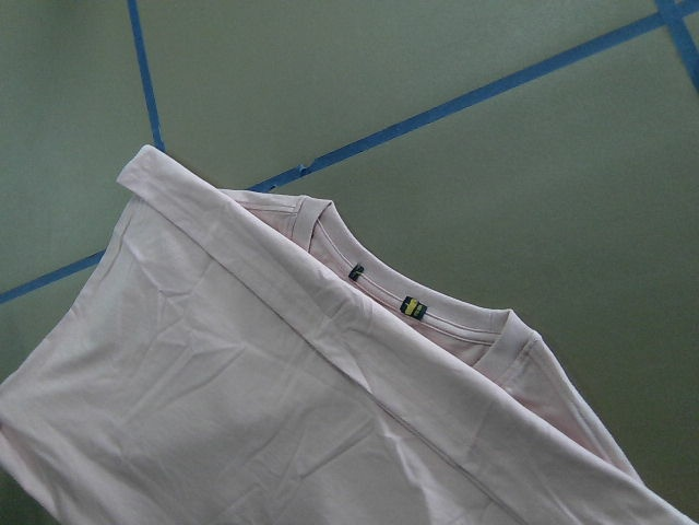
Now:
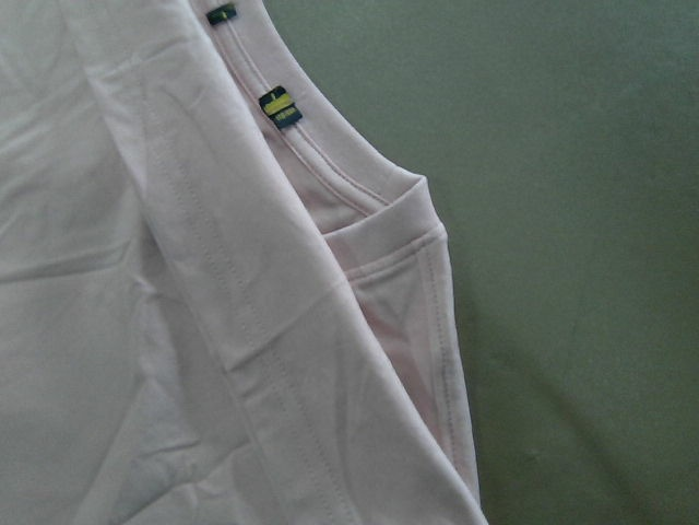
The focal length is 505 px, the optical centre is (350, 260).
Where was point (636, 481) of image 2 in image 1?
out of view
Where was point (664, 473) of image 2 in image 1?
out of view
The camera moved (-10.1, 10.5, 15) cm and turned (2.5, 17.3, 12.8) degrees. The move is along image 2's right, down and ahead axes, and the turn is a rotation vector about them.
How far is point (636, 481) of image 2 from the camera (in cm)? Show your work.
In image 1: out of view, so can't triangulate
Depth ≈ 17.6 cm
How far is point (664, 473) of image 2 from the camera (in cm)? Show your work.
In image 1: out of view, so can't triangulate
Depth ≈ 17.6 cm
